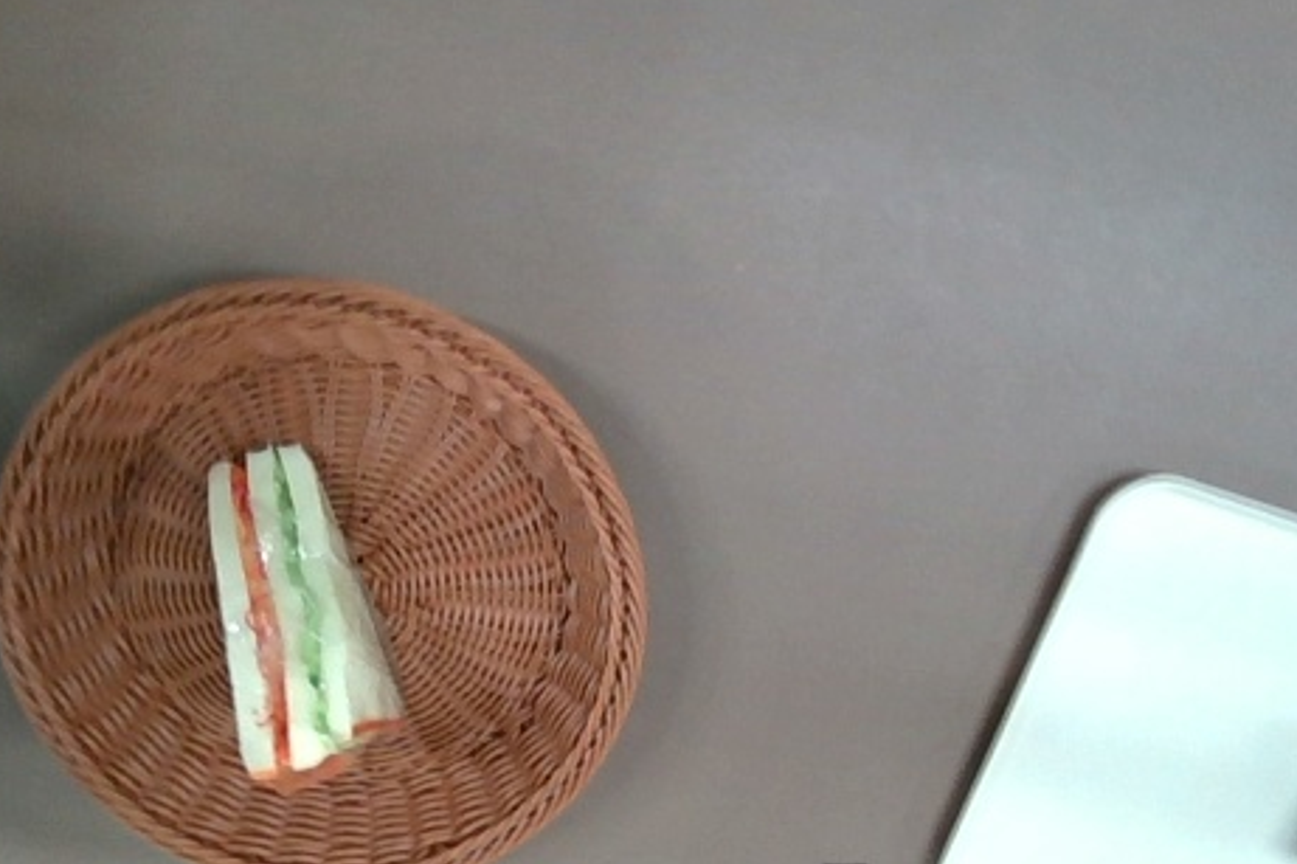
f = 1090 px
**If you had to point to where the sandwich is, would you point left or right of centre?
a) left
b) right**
a

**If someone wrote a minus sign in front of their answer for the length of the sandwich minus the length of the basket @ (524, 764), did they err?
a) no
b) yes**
a

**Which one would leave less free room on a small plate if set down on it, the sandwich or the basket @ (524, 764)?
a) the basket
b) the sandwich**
a

